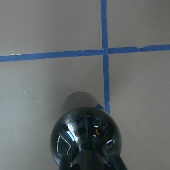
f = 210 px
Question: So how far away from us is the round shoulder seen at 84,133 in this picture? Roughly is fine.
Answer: 19 cm

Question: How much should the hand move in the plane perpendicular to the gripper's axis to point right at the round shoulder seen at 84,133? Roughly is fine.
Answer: 0 cm to the left; 2 cm up

